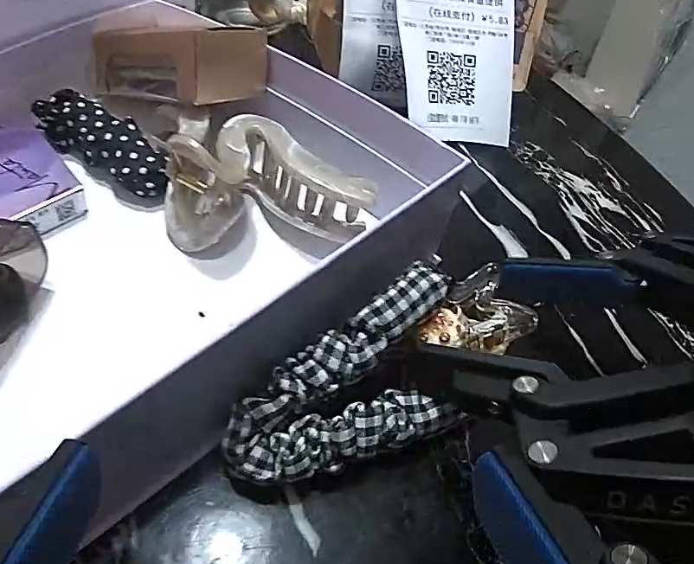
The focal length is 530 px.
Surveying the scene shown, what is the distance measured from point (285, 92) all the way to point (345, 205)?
0.274 ft

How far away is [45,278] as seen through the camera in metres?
0.196

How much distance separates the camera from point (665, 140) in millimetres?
743

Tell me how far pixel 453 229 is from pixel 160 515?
189mm

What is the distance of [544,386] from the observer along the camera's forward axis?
13.4 cm

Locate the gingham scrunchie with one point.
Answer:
[335, 400]

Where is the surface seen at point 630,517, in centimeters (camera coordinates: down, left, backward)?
(5.2, -6.6, -10.0)

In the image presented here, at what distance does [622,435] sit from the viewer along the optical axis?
0.356ft

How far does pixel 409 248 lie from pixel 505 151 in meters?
0.162

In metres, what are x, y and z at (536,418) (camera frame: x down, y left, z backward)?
(0.035, -0.050, -0.130)

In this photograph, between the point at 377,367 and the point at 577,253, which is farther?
the point at 577,253

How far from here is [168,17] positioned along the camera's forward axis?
0.901 ft

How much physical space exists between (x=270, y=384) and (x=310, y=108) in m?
0.147

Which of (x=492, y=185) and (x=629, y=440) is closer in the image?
(x=629, y=440)

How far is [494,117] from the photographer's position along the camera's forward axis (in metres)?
0.307

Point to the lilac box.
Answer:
(145,373)

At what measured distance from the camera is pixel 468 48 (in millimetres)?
293

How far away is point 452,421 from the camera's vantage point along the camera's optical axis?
17.9cm

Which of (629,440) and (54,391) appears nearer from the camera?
(629,440)
